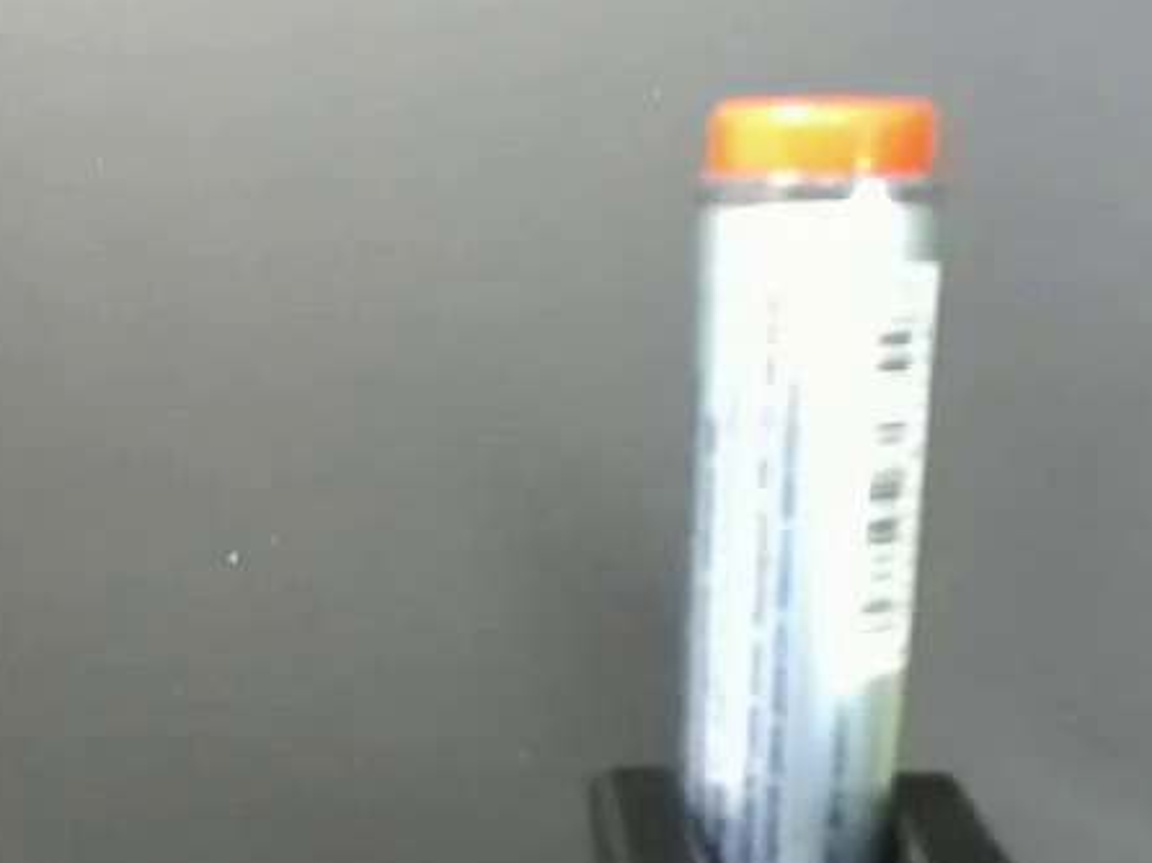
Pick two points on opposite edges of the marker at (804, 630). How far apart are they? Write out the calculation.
Actual span ≈ 1.8 cm
Edges: (687, 626), (909, 634)
Apparent span = √((909 - 687)² + (634 - 626)²) = 222 px
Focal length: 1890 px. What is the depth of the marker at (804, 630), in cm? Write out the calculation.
Depth = focal length × actual span / apparent span = 1890 × 1.8 / 222 = 15.3 cm
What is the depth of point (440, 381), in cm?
31.9
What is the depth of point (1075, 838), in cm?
32.0
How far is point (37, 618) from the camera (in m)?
0.332
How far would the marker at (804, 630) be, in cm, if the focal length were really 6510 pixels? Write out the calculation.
Depth = focal length × actual span / apparent span = 6510 × 1.8 / 222 = 52.8 cm
